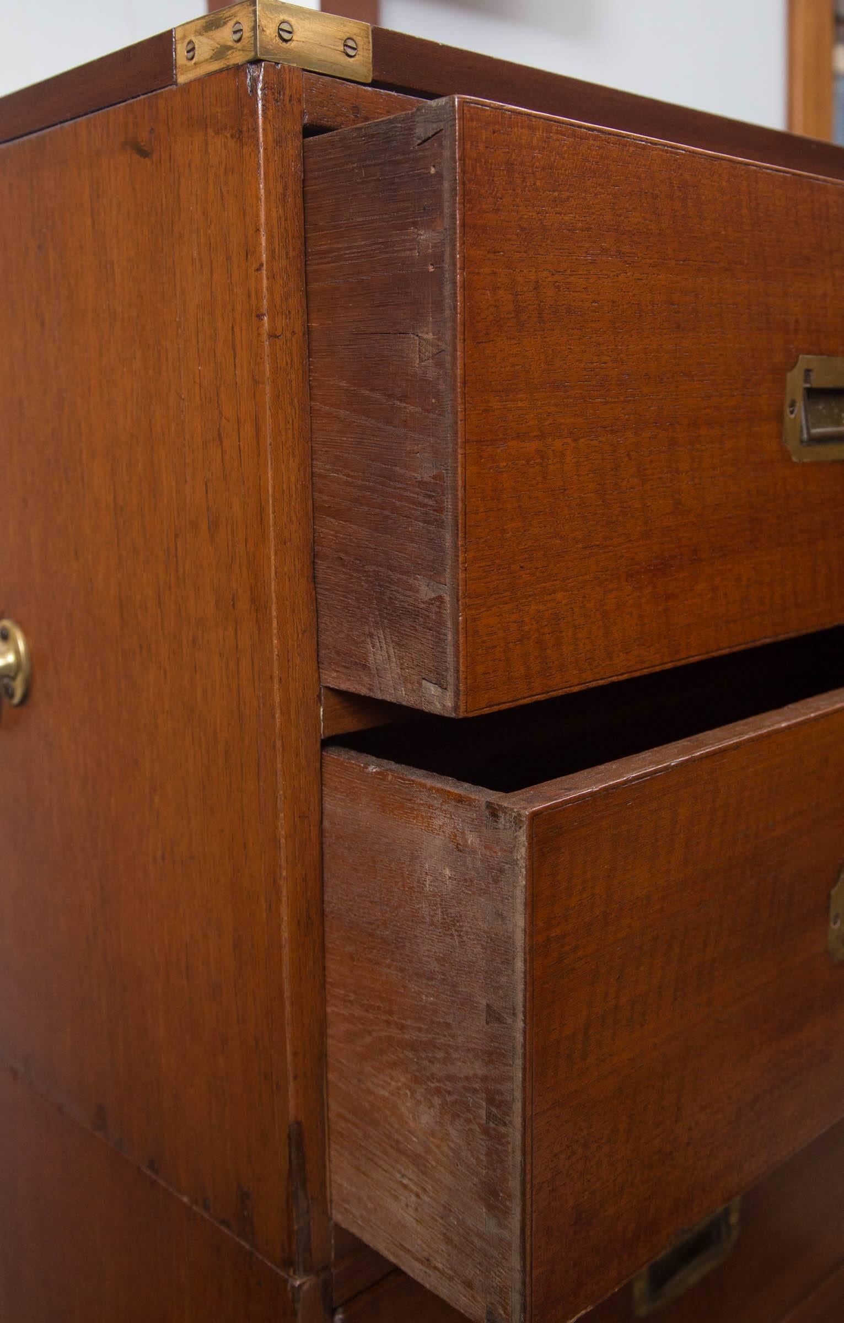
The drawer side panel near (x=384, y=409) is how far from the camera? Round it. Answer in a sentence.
The estimated depth of the drawer side panel near (x=384, y=409) from the camera is 0.64 meters.
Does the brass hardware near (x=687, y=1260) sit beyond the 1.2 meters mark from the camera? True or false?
false
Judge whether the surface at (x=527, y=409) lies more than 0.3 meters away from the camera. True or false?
true
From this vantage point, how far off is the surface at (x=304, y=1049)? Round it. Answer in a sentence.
Measured from the camera, the surface at (x=304, y=1049) is 0.71 meters away.
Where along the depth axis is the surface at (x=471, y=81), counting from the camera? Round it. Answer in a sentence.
Seen from the camera, the surface at (x=471, y=81) lies at a depth of 0.71 meters.
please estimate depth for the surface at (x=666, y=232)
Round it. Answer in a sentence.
The camera is separated from the surface at (x=666, y=232) by 0.68 meters.
